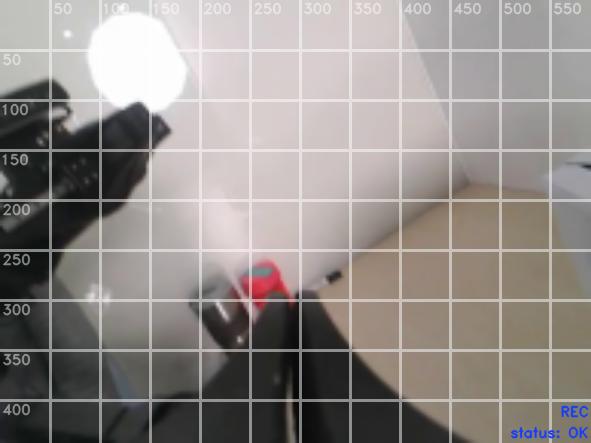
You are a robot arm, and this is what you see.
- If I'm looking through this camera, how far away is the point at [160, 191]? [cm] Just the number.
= 90.8
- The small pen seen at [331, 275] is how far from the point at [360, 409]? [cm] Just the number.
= 100.0
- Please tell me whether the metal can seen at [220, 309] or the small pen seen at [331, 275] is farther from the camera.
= small pen
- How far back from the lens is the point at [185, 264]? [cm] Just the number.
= 95.2
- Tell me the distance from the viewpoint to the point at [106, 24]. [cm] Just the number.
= 83.0
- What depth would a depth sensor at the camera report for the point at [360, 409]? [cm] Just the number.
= 6.7
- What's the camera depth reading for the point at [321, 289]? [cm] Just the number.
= 103.0
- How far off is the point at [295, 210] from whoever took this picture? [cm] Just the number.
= 101.5
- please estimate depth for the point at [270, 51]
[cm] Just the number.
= 92.8
